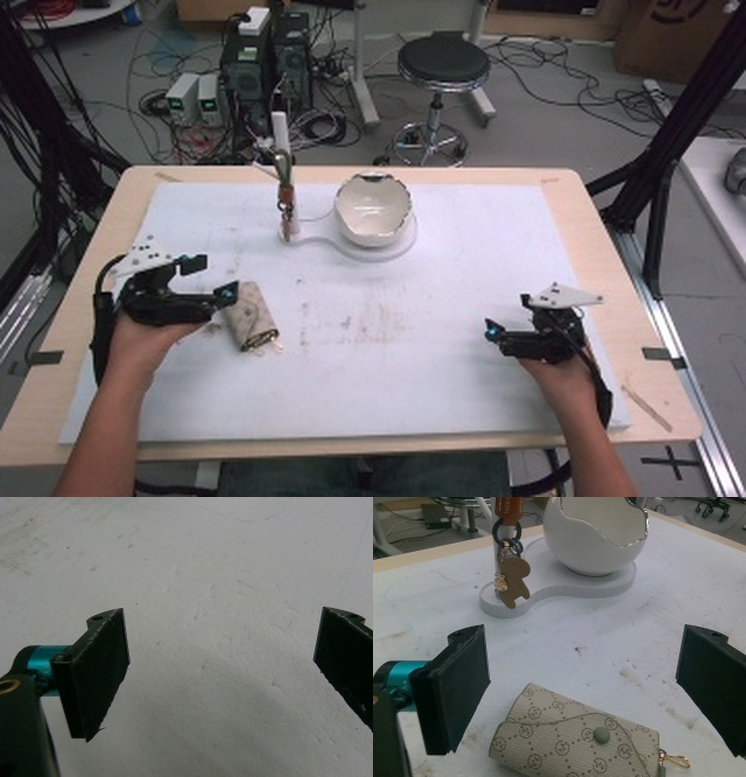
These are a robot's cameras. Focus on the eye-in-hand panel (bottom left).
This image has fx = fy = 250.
How far from the camera would you say the scratched white mat at pixel [217, 567] is? Answer in cm.
17.6 centimetres
distance camera the surface at [359, 580]
Answer in cm.
17.0 centimetres
How far from the camera would you say the surface at [144, 598] is? Answer in cm.
16.1 centimetres
Give me the depth of the surface at [186, 592]. Answer in cm.
16.4 centimetres
Which would the camera see as farther away: the surface at [111, 709] or the surface at [368, 556]?
the surface at [368, 556]
Looking at this photo, what's the depth of the surface at [1, 625]? Answer in cm.
15.0 centimetres
What's the camera depth reading for the surface at [109, 509]? Answer in cm.
21.6 centimetres
I need the actual distance from the scratched white mat at pixel [217, 567] to the surface at [359, 580], not the on-screen one. Answer in cm.
10.0 centimetres
